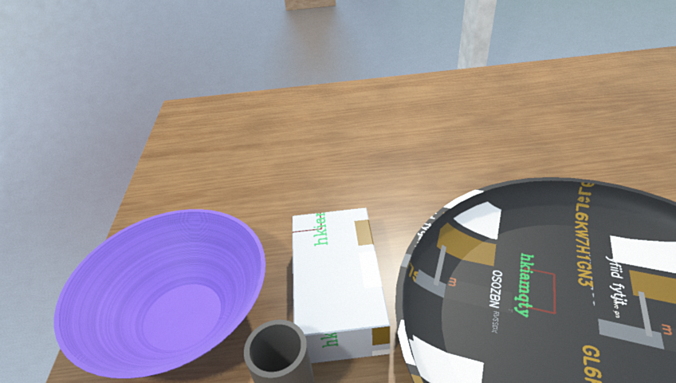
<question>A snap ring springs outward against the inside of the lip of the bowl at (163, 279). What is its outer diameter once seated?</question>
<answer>about 13.3 centimetres</answer>
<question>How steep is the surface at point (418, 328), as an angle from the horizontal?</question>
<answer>about 32 degrees</answer>
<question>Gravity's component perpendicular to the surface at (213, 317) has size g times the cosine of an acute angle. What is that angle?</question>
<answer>about 1 degree</answer>
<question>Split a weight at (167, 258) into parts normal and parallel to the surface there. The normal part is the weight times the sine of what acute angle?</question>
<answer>about 44 degrees</answer>
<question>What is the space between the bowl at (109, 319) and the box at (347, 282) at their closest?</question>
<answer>about 2.1 centimetres</answer>
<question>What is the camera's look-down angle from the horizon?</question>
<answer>about 41 degrees</answer>
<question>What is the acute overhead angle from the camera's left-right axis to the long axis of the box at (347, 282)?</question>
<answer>about 85 degrees</answer>
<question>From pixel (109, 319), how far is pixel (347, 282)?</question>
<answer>about 16.9 centimetres</answer>
